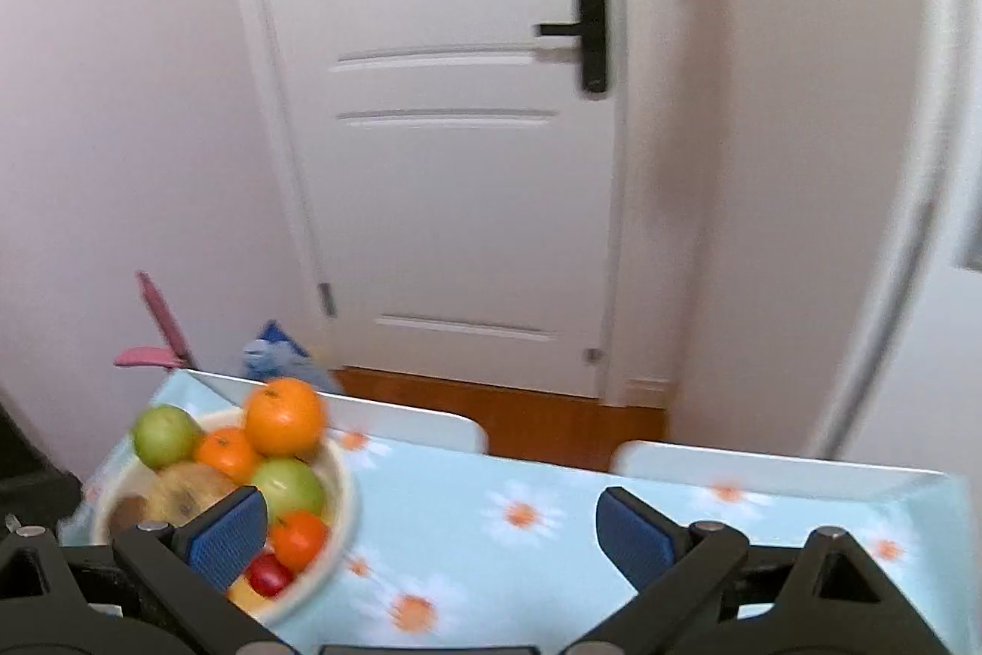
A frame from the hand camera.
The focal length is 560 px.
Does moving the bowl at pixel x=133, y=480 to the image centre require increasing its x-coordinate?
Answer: Yes.
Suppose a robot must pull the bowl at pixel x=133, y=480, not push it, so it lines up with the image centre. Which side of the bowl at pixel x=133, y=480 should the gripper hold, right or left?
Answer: Right.
